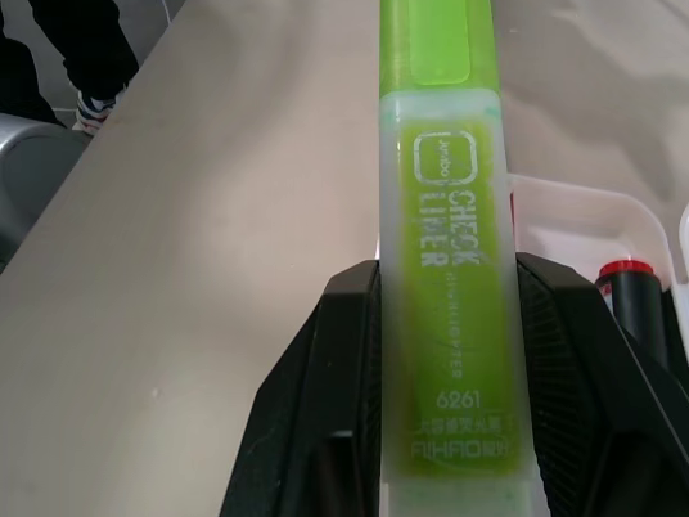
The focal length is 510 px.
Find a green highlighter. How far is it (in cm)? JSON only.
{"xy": [458, 452], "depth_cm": 7.7}
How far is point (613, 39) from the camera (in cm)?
23.8
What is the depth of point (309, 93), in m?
0.198
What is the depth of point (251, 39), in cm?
21.1
